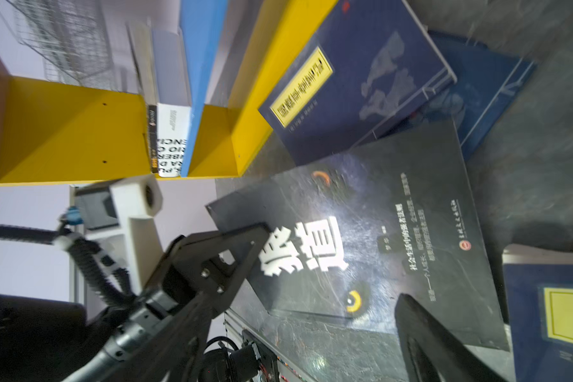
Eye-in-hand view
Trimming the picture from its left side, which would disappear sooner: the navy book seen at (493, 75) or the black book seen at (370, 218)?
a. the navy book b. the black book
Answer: b.
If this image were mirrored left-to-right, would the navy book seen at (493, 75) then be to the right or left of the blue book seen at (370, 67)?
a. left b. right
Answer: a.
